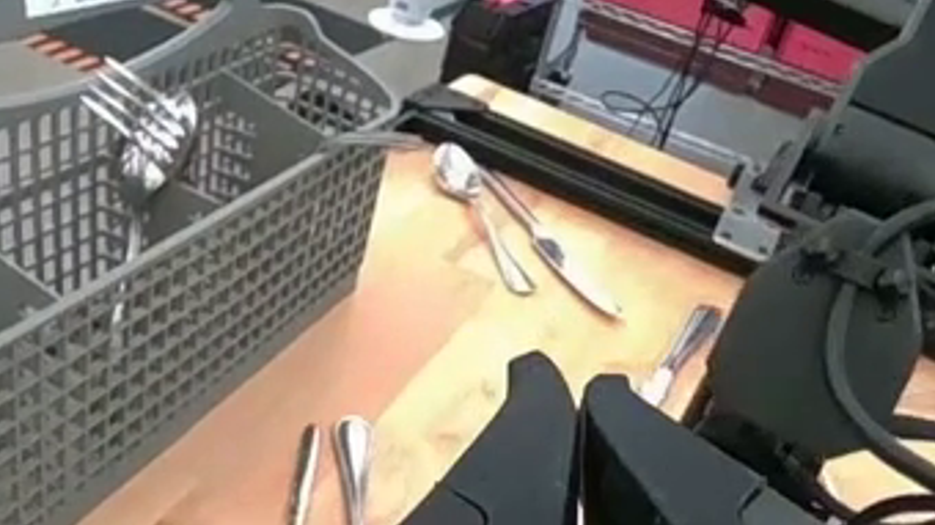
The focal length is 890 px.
Query: How far left/right must the TCP travel to sit in line with the fork at (138, 133)?
Result: Left 19.2 cm.
Query: Report the distance the fork at (138, 133) lies ahead of the fingertips along the gripper's heading.
Result: About 33.9 cm.
